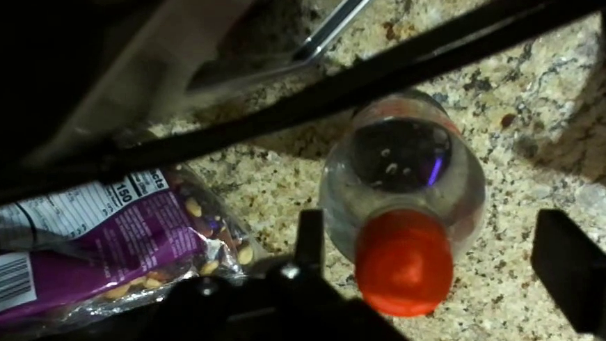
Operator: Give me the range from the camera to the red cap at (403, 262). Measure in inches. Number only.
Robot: 5.5
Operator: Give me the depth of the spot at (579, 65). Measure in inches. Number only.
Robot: 13.1
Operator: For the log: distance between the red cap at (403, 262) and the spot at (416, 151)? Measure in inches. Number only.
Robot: 2.6
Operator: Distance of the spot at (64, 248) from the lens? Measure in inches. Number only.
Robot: 12.5
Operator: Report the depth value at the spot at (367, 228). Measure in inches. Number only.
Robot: 6.1
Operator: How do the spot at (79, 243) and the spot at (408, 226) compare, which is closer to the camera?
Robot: spot at (408, 226)
